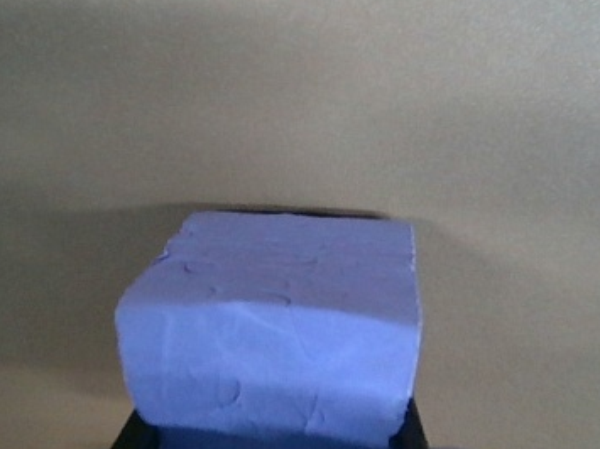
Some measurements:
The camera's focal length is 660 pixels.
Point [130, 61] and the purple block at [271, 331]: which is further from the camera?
Point [130, 61]

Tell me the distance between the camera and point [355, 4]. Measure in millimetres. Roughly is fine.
Around 171 millimetres

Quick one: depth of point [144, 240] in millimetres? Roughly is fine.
Around 196 millimetres

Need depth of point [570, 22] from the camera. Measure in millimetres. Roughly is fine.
Around 169 millimetres

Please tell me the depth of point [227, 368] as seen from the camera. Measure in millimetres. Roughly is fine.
Around 127 millimetres

